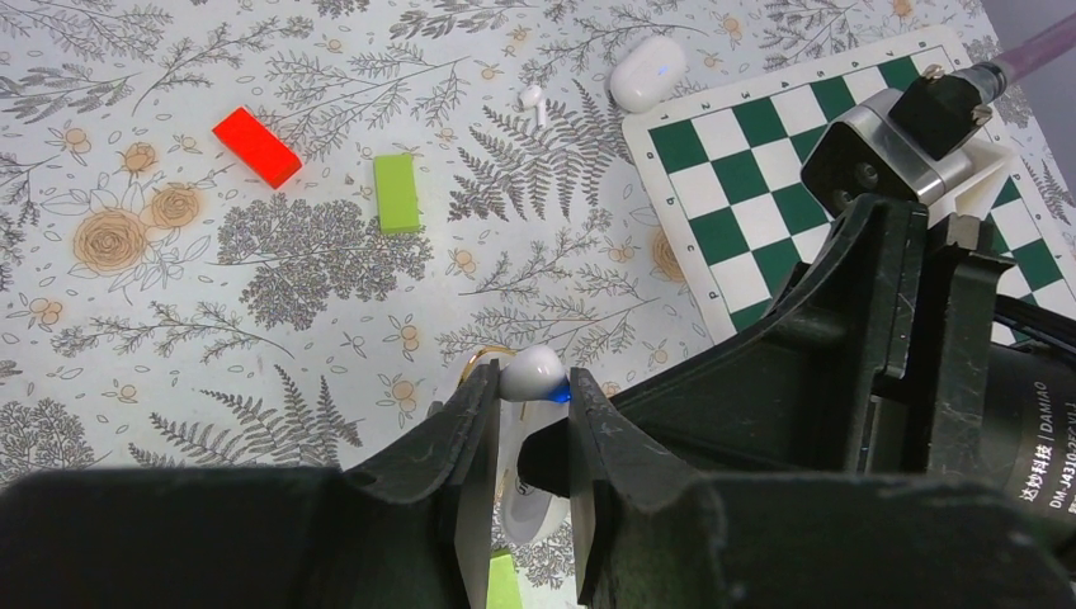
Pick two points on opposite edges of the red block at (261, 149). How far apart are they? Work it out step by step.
Actual size: about 5.3 cm
Opposite edges: (226, 118), (290, 176)
Size in pixels = sqrt((290 - 226)^2 + (176 - 118)^2) = 86 px
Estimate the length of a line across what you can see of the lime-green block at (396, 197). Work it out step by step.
Actual size: about 5.3 cm
Opposite edges: (391, 155), (401, 233)
Size in pixels = sqrt((401 - 391)^2 + (233 - 155)^2) = 79 px
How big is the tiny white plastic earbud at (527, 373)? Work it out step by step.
Actual size: about 1.6 cm
Opposite edges: (501, 373), (565, 373)
Size in pixels = 565 - 501 = 64 px
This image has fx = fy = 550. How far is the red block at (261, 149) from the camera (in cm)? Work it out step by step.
Distance from the camera = focal length * actual size / size in pixels = 550 * 5.3 / 86 = 33.9 cm
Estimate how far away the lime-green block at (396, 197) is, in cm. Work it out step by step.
Distance from the camera = focal length * actual size / size in pixels = 550 * 5.3 / 79 = 36.9 cm
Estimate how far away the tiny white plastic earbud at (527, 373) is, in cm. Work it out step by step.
Distance from the camera = focal length * actual size / size in pixels = 550 * 1.6 / 64 = 13.8 cm
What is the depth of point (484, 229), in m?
0.37
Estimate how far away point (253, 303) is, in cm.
33.6
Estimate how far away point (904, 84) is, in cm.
45.9
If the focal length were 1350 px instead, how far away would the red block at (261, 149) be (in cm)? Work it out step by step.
Distance from the camera = focal length * actual size / size in pixels = 1350 * 5.3 / 86 = 83.2 cm
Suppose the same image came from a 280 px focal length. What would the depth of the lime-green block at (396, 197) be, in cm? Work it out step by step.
Distance from the camera = focal length * actual size / size in pixels = 280 * 5.3 / 79 = 18.8 cm
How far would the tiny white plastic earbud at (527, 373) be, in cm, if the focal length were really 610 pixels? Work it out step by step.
Distance from the camera = focal length * actual size / size in pixels = 610 * 1.6 / 64 = 15.2 cm
